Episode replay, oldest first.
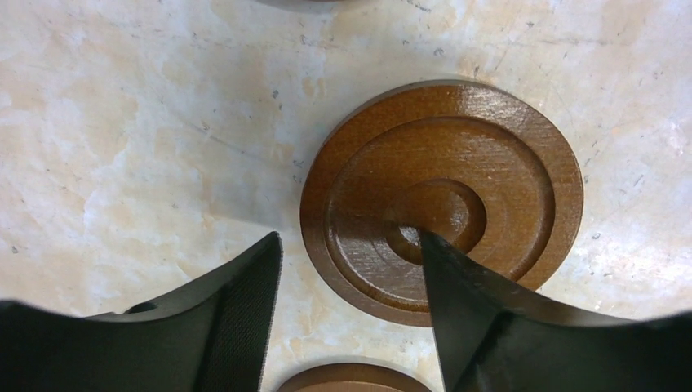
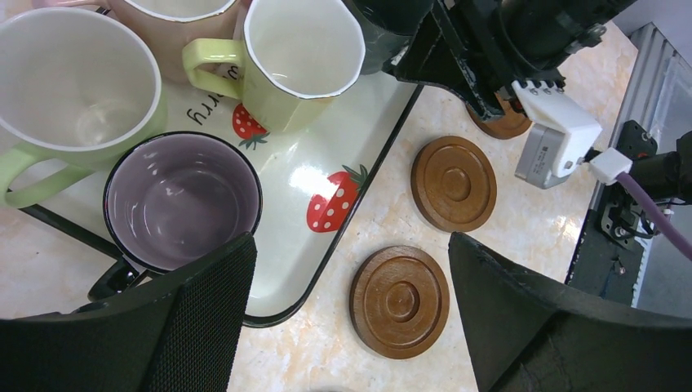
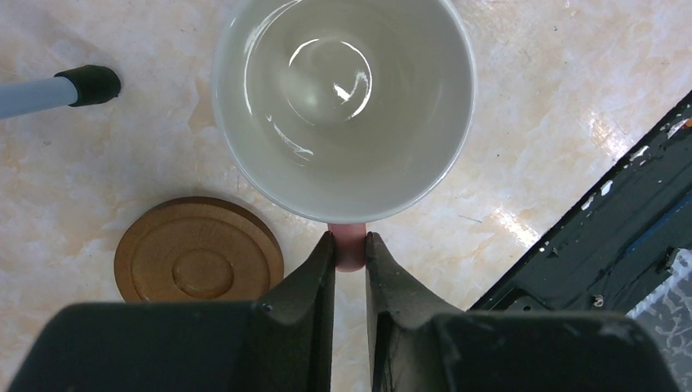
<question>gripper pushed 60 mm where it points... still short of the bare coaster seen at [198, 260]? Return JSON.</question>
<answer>{"answer": false}</answer>
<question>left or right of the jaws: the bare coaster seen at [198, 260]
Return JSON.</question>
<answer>{"answer": "left"}</answer>
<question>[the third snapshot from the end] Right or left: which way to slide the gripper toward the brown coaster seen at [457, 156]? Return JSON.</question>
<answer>{"answer": "right"}</answer>
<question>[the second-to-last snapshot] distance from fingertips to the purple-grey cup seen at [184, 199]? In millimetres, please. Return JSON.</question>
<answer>{"answer_mm": 196}</answer>
